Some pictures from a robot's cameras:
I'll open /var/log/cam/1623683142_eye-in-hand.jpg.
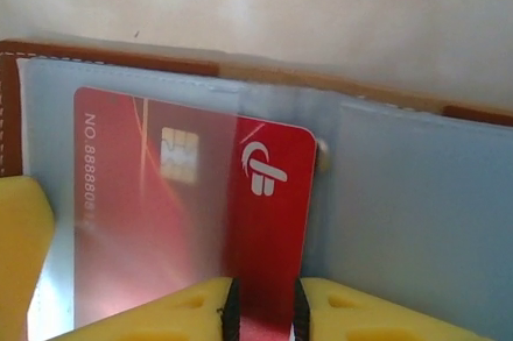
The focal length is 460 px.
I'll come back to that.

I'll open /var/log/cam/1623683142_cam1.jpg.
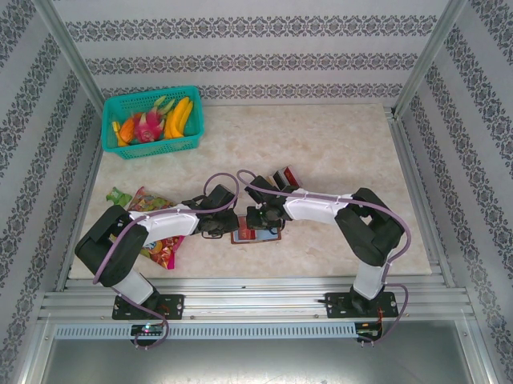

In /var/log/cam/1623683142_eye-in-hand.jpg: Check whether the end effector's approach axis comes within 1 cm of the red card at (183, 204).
no
